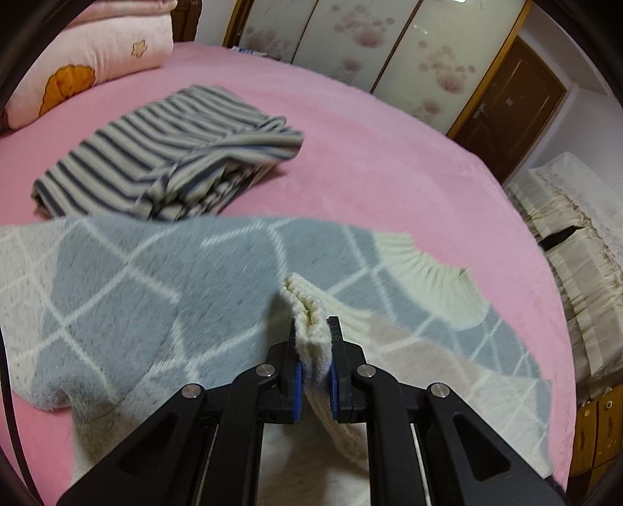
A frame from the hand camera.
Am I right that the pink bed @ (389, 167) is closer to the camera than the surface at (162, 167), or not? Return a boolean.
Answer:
False
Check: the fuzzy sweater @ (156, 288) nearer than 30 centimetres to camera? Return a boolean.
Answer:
True
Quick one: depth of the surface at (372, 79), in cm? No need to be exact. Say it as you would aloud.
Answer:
One hundred forty-one centimetres.
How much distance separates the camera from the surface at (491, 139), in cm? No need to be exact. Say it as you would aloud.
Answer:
One hundred seventy-eight centimetres.
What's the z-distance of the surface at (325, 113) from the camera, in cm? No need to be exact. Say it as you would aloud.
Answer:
Forty-nine centimetres.
